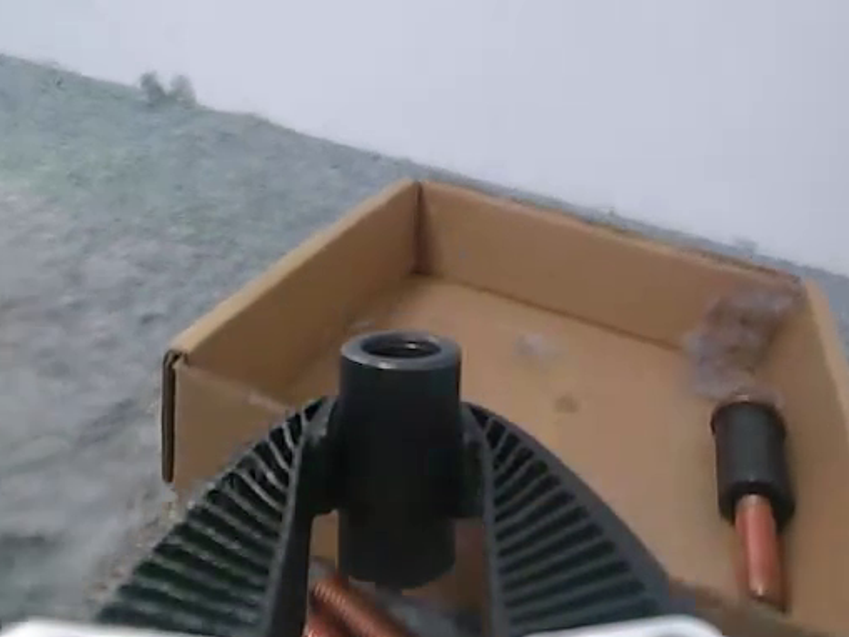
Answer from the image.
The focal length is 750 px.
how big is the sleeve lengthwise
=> Roughly 4.0 cm at its longest.
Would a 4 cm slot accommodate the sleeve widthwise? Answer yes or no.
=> yes
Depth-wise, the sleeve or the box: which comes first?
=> It's the sleeve.
